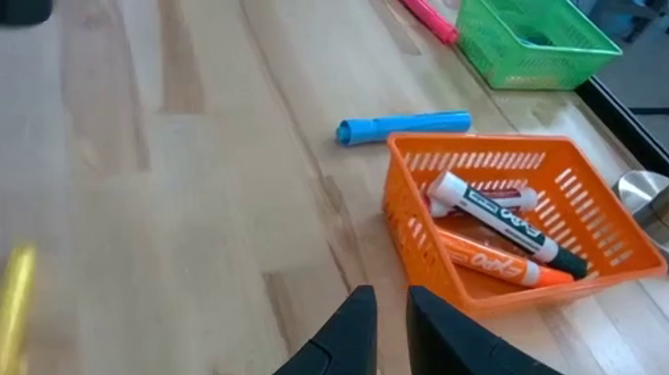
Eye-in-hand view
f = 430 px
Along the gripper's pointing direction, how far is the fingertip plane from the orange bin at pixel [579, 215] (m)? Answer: The orange bin at pixel [579, 215]: 0.185 m.
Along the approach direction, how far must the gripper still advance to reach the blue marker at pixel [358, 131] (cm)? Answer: About 21.8 cm, forward only.
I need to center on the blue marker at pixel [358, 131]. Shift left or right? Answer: My answer: left.
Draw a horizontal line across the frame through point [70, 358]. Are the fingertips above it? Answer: Yes.
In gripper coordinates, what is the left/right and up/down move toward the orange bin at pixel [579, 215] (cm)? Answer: The sideways and vertical offset from the gripper's axis to the orange bin at pixel [579, 215] is 14.1 cm to the right and 3.6 cm down.
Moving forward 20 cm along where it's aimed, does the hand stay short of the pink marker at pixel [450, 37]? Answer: yes
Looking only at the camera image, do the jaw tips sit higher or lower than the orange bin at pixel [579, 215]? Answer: The jaw tips are lower in the camera image.
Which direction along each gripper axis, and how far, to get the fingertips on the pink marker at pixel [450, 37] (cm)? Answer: You'd move 8.5 cm to the right, 9.1 cm up and 39.9 cm forward.
